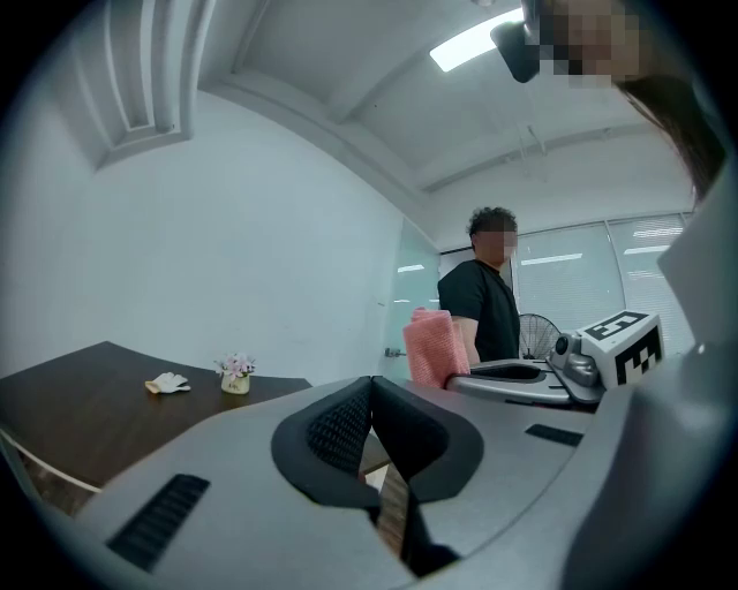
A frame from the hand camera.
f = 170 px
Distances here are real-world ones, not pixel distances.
The straight-line distance between the point at x=399, y=360 and the point at x=429, y=222 is 2.4 m.
Between the point at x=447, y=160 and the point at x=286, y=247, the nearer to the camera turns out to be the point at x=286, y=247.
The point at x=348, y=179 lies at roughly 1.6 m from the camera.
Ranking the point at x=328, y=138 and the point at x=512, y=281 by depth, the farther comes out as the point at x=512, y=281.
